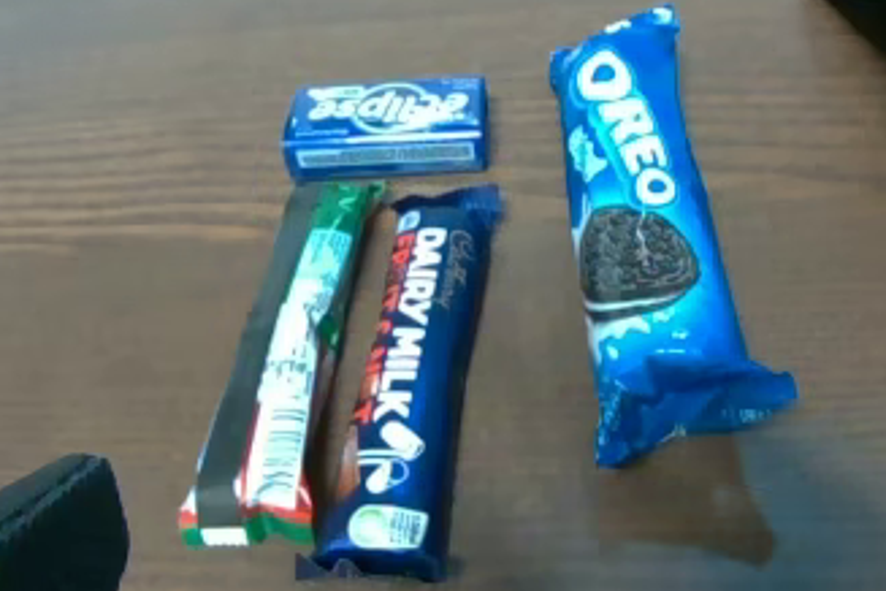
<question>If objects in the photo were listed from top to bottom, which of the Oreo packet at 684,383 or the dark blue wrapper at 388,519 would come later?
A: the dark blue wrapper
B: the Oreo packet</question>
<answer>A: the dark blue wrapper</answer>
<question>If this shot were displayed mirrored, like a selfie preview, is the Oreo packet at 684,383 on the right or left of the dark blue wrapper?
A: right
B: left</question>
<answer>B: left</answer>
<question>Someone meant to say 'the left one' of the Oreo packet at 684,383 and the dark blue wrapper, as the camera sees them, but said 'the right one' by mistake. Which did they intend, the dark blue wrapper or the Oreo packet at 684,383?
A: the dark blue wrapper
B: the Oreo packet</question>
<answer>A: the dark blue wrapper</answer>
